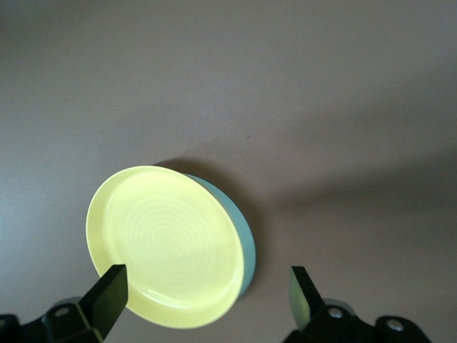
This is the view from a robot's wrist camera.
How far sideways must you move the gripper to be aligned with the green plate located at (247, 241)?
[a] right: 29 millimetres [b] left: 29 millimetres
a

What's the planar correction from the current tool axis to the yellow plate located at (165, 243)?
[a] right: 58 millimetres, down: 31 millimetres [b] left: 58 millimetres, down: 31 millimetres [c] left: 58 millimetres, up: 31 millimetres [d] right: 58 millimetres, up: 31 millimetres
b

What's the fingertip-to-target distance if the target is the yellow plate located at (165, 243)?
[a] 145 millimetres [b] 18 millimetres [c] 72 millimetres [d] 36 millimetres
a

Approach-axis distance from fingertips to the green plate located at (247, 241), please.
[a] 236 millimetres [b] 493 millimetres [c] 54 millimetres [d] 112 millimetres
d

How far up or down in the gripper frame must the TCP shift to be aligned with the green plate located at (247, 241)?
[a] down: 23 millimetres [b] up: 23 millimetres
a

